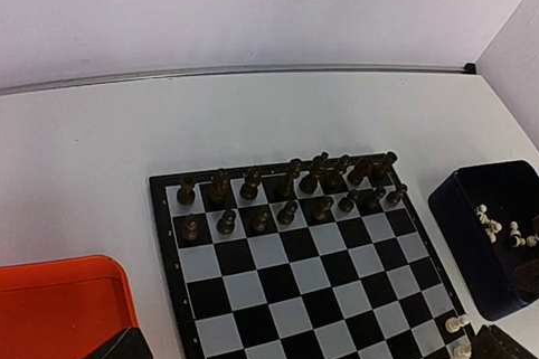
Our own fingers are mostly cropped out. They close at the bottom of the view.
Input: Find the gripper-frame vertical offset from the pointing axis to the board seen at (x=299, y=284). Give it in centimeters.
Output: Move 15.3 centimeters down.
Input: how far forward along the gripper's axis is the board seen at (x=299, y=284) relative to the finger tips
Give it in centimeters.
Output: 18.8 centimeters more.
